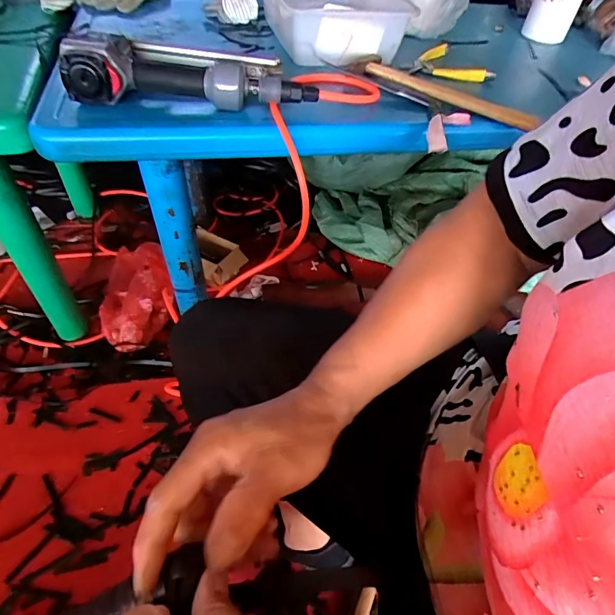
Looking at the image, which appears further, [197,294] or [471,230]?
[197,294]

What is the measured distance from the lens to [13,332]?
840 millimetres

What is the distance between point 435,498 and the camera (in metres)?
0.255

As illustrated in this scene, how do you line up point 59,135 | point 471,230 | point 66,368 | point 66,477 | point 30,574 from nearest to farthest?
point 471,230 → point 59,135 → point 30,574 → point 66,477 → point 66,368

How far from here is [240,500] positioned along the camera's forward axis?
0.194 m

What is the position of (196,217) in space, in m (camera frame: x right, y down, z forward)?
(-0.299, -0.244, 1.128)

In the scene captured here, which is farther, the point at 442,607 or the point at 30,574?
the point at 30,574

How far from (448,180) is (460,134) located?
1.969 feet

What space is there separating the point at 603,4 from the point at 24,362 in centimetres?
144.6

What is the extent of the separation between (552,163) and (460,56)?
638mm

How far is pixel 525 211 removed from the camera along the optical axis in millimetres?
256

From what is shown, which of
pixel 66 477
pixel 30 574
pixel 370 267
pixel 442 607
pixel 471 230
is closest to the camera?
pixel 442 607

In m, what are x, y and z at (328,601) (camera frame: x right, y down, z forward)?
(0.030, 0.420, 0.598)

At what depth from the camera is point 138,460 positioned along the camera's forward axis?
2.330 feet

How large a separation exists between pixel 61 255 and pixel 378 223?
807 millimetres

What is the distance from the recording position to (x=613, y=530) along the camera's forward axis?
0.136 meters

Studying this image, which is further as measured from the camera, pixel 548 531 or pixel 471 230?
pixel 471 230

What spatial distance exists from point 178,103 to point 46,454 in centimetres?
61.0

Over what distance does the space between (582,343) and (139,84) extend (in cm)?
53.2

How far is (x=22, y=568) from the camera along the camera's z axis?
61.0cm

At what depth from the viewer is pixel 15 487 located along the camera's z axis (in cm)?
68.1

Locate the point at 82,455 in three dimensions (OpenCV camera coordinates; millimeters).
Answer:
(-382, 251, 710)

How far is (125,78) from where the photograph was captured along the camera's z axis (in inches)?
18.80
